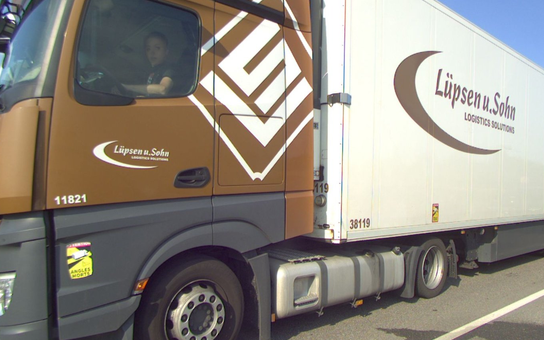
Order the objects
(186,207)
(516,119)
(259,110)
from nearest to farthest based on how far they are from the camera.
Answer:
(186,207) → (259,110) → (516,119)

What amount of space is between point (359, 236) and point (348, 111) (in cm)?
137

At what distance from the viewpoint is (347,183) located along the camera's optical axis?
13.9 ft

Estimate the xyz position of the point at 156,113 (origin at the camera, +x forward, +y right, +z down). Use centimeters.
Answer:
(294, -85, -40)

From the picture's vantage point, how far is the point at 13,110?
248 centimetres

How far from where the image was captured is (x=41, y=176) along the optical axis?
98.9 inches

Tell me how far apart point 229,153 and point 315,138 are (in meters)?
1.33

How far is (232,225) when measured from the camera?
3316 millimetres

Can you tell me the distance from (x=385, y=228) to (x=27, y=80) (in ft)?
12.3

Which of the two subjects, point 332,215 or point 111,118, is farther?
point 332,215

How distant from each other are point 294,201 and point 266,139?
0.65m

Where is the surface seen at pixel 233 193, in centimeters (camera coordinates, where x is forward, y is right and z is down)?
(333, -33, 19)

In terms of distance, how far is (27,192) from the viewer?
2.45 m

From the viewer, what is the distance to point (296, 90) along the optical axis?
3.87 m

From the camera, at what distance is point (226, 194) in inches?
130

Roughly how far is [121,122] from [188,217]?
83 cm

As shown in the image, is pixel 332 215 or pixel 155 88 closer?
pixel 155 88

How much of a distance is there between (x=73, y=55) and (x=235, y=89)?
1.25 meters

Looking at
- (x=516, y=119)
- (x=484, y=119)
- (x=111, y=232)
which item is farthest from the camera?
(x=516, y=119)

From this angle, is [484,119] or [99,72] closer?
[99,72]

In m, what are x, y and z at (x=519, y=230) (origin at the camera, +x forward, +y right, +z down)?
(7.44, 4.73, 1.11)

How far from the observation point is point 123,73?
280 cm

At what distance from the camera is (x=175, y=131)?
3.03 metres
